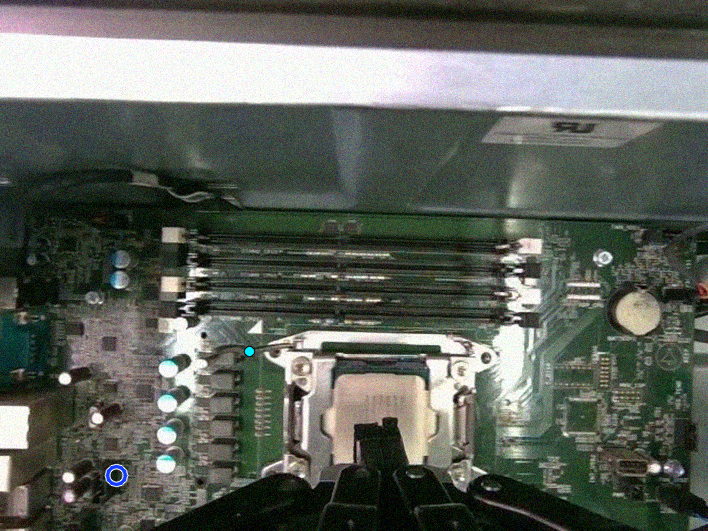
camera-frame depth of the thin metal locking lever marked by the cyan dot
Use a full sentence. Relative to the camera, the thin metal locking lever marked by the cyan dot sits at a depth of 19.4 cm.
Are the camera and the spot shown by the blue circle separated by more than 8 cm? Yes
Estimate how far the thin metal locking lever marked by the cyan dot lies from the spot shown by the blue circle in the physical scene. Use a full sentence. Measured in 3D, the distance from the spot shown by the blue circle to the thin metal locking lever marked by the cyan dot is 8.2 cm.
